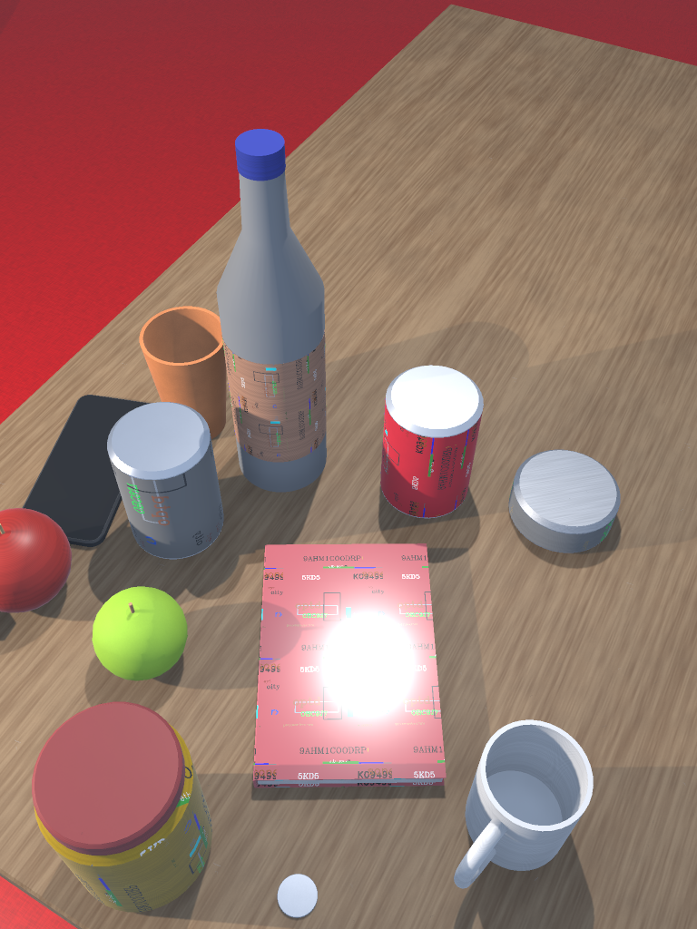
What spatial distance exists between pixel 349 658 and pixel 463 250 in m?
0.50

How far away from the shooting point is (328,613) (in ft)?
2.18

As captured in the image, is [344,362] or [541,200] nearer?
[344,362]

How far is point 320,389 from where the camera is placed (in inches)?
27.16

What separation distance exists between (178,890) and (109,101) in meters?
2.29

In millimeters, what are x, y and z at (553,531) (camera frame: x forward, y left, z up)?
(696, -159, -52)

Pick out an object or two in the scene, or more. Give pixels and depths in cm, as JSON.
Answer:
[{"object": "book", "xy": [348, 669], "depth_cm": 63.8}, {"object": "can", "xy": [564, 501], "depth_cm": 70.8}]

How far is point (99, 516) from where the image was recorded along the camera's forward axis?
2.384 feet

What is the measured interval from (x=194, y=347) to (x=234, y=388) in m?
0.11

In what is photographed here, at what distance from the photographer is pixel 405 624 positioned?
661 mm

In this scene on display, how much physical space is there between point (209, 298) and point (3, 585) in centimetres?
39.0

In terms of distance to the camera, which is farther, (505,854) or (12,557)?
(12,557)

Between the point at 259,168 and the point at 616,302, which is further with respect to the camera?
the point at 616,302

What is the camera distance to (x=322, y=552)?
0.70 metres

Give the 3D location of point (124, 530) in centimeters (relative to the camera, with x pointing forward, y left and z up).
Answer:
(72.9, 18.2, -5.3)

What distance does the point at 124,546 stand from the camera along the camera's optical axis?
71.9 cm

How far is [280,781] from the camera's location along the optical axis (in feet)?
1.95

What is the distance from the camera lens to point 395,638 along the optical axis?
0.65 m
